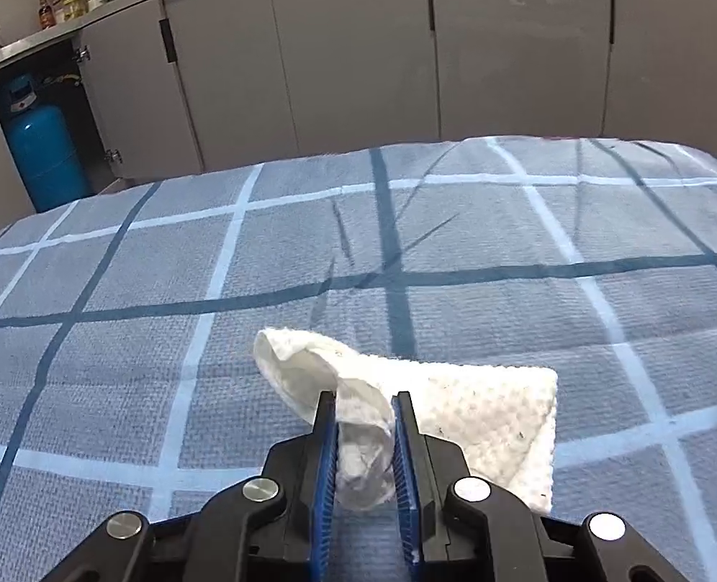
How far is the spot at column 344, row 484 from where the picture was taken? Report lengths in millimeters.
Looks like 116 millimeters.

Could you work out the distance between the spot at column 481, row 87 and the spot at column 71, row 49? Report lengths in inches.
Somewhere around 58.5 inches.

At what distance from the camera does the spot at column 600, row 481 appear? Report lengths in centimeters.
Estimated at 13.7 centimeters.

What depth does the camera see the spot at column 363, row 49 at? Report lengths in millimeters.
It's roughly 1020 millimeters from the lens.

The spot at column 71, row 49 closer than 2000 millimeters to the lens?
Yes.

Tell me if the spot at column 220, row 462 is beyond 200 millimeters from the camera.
No.

